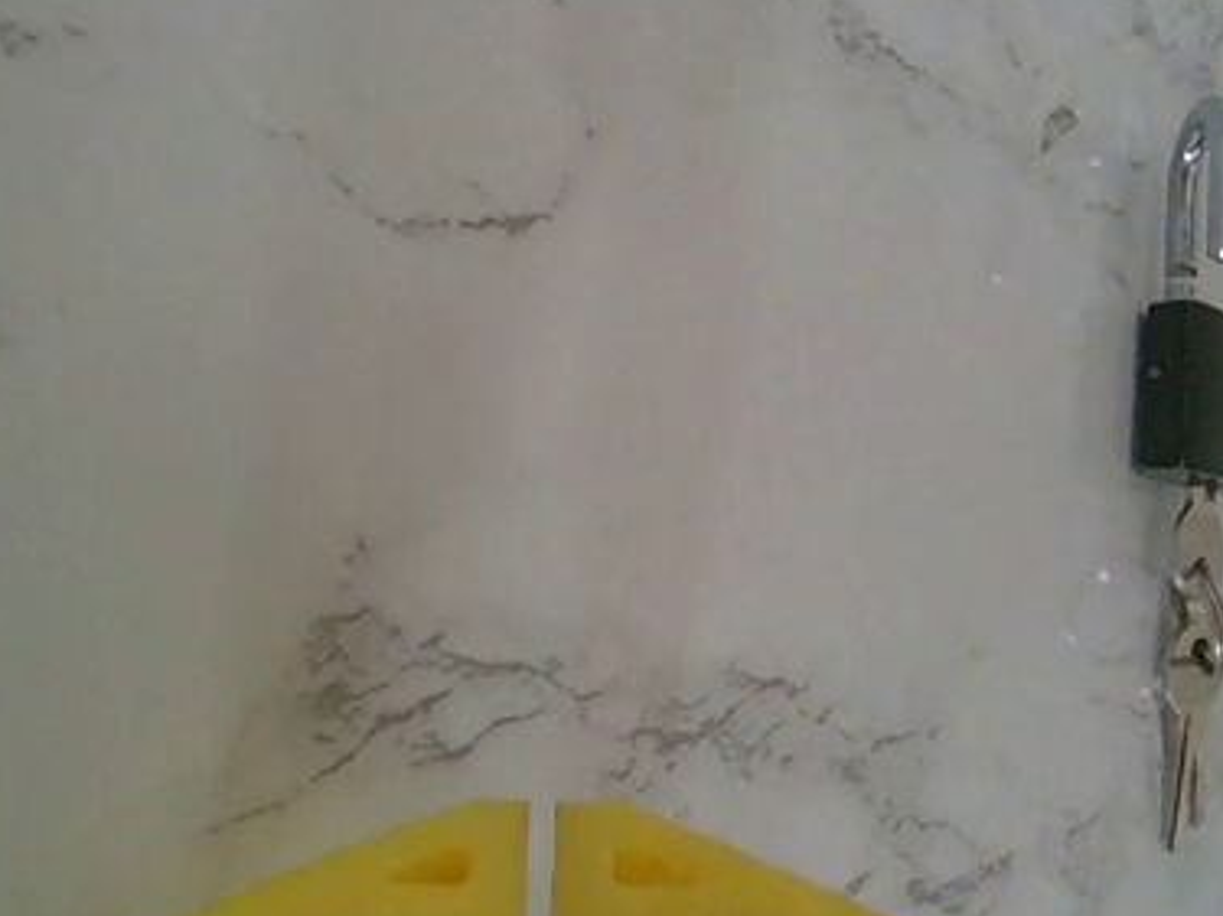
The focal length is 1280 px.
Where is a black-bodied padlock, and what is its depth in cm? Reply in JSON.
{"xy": [1201, 356], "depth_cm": 20.6}
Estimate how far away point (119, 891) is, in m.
0.082
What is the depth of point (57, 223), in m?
0.079
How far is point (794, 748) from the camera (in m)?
0.138
